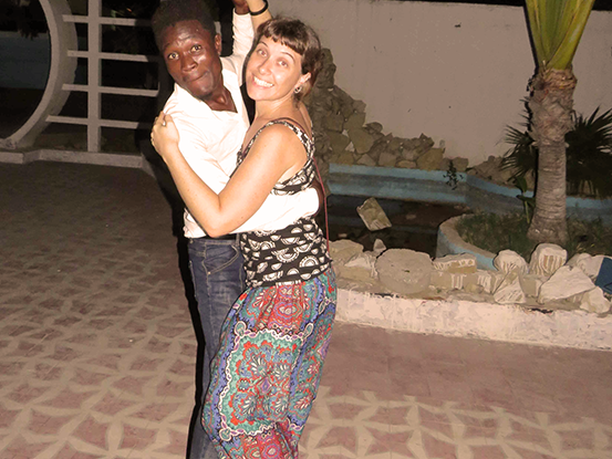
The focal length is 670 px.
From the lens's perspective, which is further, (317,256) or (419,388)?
(419,388)

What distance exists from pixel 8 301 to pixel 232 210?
3.03 m

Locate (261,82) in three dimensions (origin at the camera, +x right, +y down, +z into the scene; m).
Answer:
(-0.13, -0.43, 1.97)

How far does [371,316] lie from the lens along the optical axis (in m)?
4.24

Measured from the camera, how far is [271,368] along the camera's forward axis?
1.98 metres

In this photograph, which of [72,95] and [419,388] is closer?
[419,388]

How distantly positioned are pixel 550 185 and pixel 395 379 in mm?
2168

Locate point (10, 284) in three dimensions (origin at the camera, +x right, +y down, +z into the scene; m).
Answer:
(-2.01, 0.38, 4.52)

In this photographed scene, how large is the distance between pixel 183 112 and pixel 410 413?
203cm

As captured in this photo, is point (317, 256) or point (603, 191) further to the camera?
point (603, 191)

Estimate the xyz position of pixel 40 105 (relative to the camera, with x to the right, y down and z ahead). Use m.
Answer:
(-3.50, -1.64, 8.76)

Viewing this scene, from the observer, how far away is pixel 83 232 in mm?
5716

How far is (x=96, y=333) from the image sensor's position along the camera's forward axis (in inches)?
154

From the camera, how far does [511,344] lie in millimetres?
4115

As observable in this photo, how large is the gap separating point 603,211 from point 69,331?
526 centimetres

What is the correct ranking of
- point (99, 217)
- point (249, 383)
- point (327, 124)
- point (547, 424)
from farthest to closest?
point (327, 124)
point (99, 217)
point (547, 424)
point (249, 383)

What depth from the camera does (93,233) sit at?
225 inches

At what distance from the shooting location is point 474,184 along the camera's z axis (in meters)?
8.29

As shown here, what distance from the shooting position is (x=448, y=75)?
28.8ft

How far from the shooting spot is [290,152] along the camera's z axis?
1.88 m

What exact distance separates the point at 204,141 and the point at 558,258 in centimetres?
311

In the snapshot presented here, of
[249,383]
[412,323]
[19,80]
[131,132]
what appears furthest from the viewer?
[19,80]

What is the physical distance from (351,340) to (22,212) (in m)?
3.72
